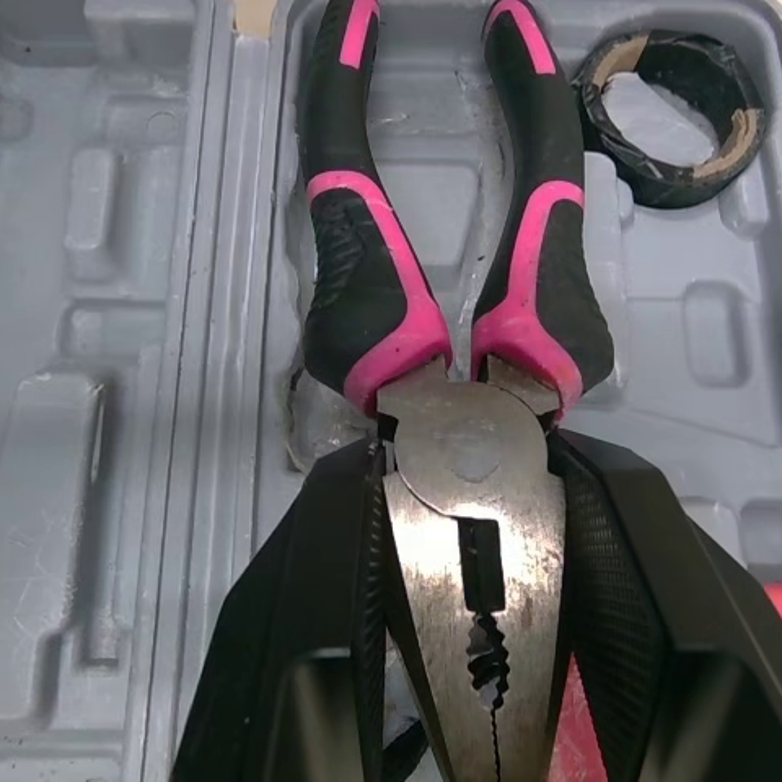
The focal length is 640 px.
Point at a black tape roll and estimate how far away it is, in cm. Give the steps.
Location: (672, 119)
Edge pixels: (609, 41), (733, 178)
Size in the image = sqrt((733 - 609)^2 + (178 - 41)^2) = 185 px
Real size ≈ 4.4 cm
Distance from the camera = focal length * real size / size in the image = 640 * 4.4 / 185 = 15.2 cm
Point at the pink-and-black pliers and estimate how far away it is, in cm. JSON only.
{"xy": [414, 338], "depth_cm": 9.5}
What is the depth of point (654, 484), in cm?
7.1
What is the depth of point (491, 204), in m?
0.153
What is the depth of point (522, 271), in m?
0.102
